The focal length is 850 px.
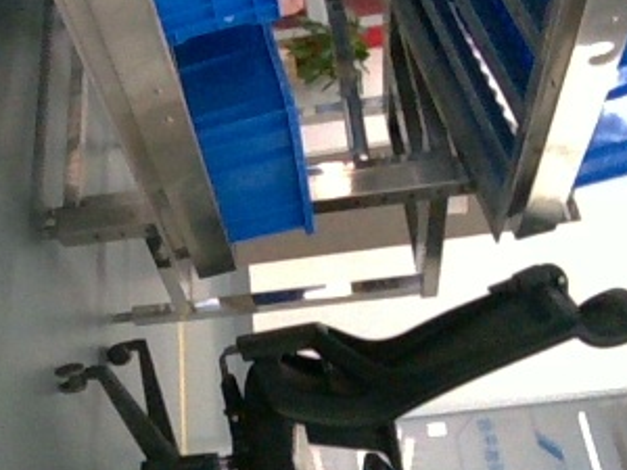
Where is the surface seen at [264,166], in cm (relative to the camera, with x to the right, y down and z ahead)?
(-8.0, -10.7, 131.0)

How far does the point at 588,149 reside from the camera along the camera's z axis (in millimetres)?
1425

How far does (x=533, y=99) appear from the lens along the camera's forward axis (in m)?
1.237

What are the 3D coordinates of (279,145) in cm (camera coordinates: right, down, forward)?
(-5.6, -13.5, 127.4)

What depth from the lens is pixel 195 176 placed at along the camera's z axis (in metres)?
1.224

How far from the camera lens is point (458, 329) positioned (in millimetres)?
1808

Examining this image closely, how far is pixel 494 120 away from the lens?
1.456 m

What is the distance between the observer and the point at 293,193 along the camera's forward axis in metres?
1.385

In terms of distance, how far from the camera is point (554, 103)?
1239 millimetres

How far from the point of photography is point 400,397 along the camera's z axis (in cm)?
177.2

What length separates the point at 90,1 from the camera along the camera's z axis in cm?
92.2

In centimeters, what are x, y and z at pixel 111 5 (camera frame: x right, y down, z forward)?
(-22.6, -25.7, 92.7)
